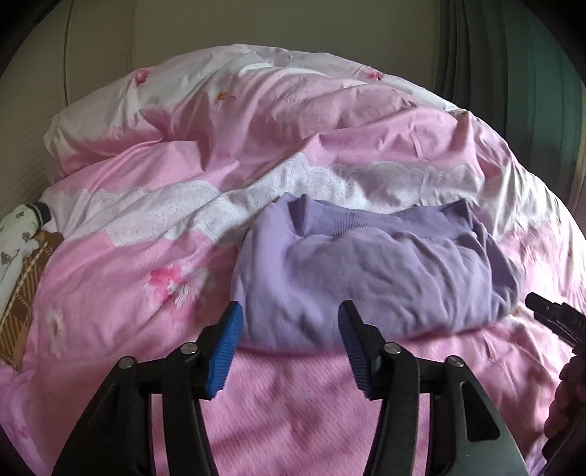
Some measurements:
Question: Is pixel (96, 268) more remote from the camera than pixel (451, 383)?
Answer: Yes

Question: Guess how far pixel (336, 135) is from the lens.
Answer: Approx. 12 inches

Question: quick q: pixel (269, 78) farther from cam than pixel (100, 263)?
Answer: Yes

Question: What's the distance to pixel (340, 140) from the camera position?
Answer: Approx. 12 inches

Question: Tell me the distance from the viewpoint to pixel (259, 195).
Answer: Approx. 11 inches

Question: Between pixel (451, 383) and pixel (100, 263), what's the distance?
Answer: Approx. 12 inches

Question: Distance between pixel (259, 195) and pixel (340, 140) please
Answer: Approx. 6 inches

